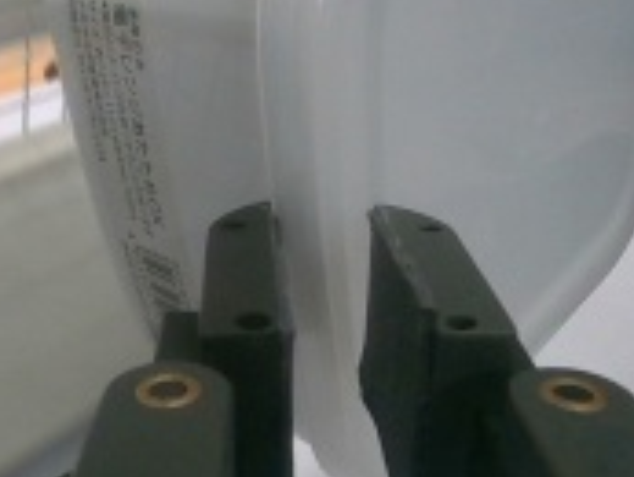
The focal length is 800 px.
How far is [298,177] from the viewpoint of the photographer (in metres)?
0.119

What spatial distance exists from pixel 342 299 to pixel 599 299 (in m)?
0.391

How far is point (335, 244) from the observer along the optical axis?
12.4cm

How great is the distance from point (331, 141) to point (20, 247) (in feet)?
0.902

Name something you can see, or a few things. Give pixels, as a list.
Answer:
- container (448, 89)

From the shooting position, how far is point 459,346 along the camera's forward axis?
80mm

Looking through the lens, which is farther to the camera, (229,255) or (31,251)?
(31,251)

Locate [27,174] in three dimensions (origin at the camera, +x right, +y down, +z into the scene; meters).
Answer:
(-0.144, -0.032, 0.391)

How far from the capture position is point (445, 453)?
83 mm

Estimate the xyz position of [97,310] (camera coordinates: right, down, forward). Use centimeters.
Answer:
(-9.7, 3.2, 34.4)

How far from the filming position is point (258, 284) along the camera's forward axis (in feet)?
0.301

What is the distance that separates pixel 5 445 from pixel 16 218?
121 millimetres

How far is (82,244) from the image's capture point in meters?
0.370

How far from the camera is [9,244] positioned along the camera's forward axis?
35.5 centimetres

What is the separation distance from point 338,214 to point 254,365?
0.045 meters

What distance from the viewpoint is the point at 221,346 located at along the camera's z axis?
81mm

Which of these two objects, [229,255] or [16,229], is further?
[16,229]
